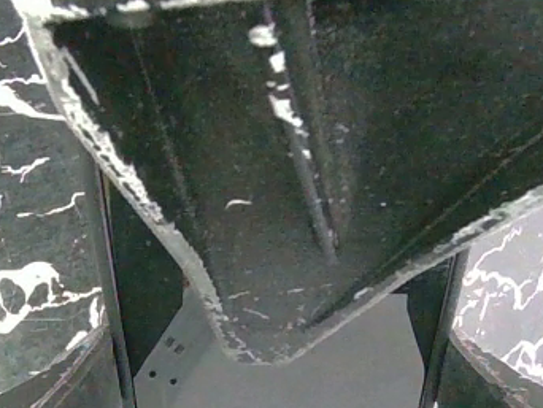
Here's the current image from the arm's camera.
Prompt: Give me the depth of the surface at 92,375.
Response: 0.115 meters

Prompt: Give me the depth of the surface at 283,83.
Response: 0.072 meters

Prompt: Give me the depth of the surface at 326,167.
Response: 0.080 meters

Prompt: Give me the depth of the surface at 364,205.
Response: 0.084 meters

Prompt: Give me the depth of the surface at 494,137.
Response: 0.073 meters

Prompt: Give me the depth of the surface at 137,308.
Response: 0.132 meters

